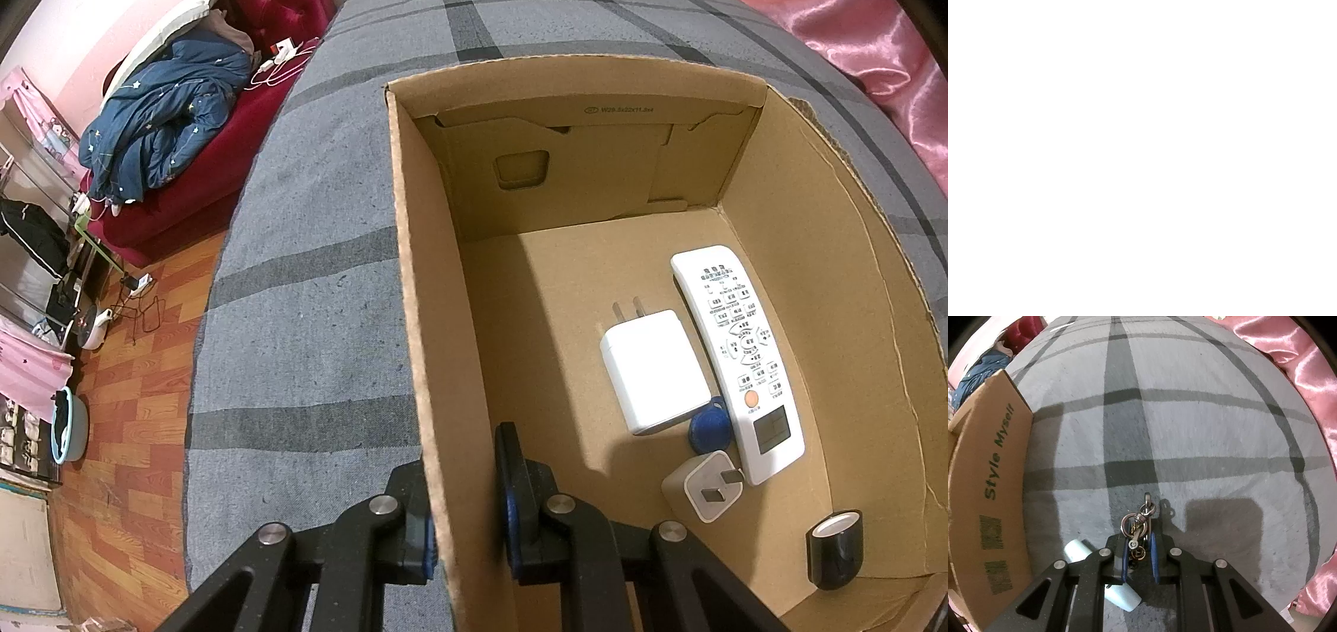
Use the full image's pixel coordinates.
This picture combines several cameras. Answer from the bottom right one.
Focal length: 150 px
<question>Distance of the pale blue tube at (x=1122, y=597) from the lens? Round it.</question>
<answer>Around 4 inches</answer>
<question>need distance the spot at pixel (x=1101, y=407) to the pale blue tube at (x=1122, y=597)
Round it.</question>
<answer>Around 9 inches</answer>
<question>what is distance of the spot at pixel (x=1222, y=449) to the camera
Round it.</question>
<answer>Around 6 inches</answer>
<question>The spot at pixel (x=1133, y=507) closer than 13 inches to the lens? (Y/N)</question>
<answer>Y</answer>
<question>How far does the camera sit from the spot at pixel (x=1060, y=474)? Round it.</question>
<answer>Around 6 inches</answer>
<question>Calculate the distance from the spot at pixel (x=1222, y=449) to the spot at pixel (x=1133, y=507). Round it.</question>
<answer>Around 5 inches</answer>
<question>the depth at the spot at pixel (x=1172, y=424)? Round it.</question>
<answer>Around 7 inches</answer>
